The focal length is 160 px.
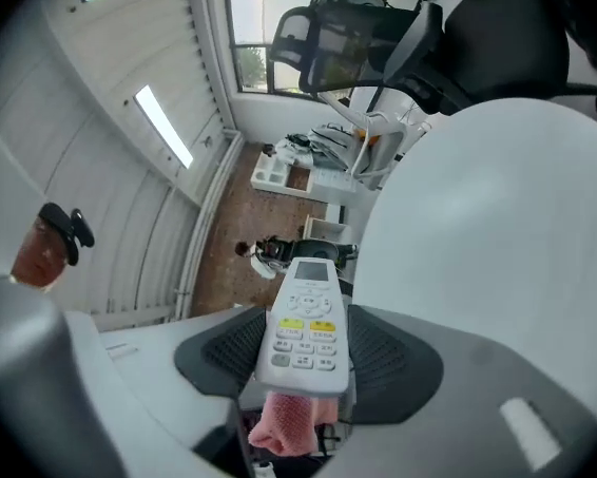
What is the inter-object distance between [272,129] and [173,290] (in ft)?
12.41

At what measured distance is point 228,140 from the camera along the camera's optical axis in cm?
323.1

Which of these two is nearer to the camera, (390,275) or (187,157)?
(390,275)

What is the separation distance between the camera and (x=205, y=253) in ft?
9.28

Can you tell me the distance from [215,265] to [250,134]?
297.4 cm

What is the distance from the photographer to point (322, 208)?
121.11 inches

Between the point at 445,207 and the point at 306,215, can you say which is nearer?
the point at 445,207

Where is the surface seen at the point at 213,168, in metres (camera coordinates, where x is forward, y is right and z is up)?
(3.030, -1.840, 1.489)

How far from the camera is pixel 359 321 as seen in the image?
0.263 feet

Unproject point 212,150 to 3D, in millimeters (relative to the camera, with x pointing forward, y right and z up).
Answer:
(2827, -1811, 1809)

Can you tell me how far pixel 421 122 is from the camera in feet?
3.00

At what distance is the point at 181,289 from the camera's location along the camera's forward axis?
2347mm

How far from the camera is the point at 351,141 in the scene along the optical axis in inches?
33.55

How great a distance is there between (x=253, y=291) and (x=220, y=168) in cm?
244.6

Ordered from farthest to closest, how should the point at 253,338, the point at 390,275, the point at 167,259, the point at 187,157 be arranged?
the point at 167,259, the point at 187,157, the point at 390,275, the point at 253,338

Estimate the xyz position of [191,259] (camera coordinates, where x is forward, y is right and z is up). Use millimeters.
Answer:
(2533, -1879, -369)

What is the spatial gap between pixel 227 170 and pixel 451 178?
11.831 ft

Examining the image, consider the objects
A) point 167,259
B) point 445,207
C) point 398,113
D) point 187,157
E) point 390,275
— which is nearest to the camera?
point 445,207

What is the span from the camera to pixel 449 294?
5.11 inches

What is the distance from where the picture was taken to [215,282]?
2.71m

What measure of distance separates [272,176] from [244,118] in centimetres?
150.5

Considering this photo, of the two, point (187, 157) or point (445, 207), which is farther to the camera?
point (187, 157)

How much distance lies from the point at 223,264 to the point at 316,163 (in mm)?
2457
